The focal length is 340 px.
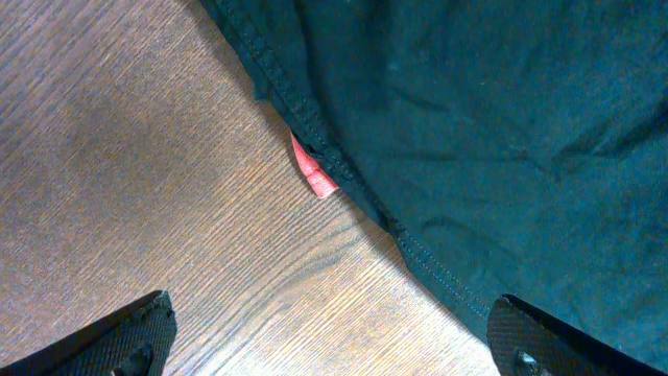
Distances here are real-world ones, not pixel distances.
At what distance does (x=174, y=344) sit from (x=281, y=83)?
173 mm

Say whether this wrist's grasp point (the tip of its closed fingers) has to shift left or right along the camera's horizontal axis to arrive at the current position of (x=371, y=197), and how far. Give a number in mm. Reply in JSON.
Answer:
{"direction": "right", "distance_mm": 22}

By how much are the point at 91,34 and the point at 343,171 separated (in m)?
0.15

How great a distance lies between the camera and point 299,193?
0.663ft

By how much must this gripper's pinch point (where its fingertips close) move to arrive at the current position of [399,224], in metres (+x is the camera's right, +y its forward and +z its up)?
(0.039, 0.099, 0.013)

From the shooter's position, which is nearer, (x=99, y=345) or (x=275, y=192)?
(x=99, y=345)

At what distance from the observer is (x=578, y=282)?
236mm

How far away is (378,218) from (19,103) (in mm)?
202

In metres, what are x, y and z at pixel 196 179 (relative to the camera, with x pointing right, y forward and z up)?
(-0.077, 0.194, 0.004)

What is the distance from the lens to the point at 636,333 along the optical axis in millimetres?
250

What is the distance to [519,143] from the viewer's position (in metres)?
0.21

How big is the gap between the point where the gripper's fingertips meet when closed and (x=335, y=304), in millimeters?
130

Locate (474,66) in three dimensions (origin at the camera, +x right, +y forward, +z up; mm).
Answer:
(84, 198, 71)

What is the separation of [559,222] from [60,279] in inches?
12.38

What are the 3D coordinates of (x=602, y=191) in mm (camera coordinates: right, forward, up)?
(182, 224, -3)

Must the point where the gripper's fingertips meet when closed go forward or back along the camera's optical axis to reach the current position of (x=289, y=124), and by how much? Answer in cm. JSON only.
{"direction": "forward", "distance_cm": 8.5}

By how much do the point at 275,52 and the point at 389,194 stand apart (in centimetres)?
9.7

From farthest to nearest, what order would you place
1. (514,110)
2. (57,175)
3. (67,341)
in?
(514,110), (57,175), (67,341)

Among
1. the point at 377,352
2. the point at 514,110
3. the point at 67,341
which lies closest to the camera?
the point at 67,341

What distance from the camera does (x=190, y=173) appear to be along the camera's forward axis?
19.3 cm

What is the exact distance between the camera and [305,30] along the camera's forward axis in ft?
0.56

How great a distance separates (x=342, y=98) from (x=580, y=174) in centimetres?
16.8

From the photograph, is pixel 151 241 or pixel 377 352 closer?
pixel 151 241

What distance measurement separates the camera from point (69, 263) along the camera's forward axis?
0.20m

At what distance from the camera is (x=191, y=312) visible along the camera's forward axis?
209 mm

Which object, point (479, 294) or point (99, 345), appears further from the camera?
point (479, 294)

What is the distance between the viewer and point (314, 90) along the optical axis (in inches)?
6.87
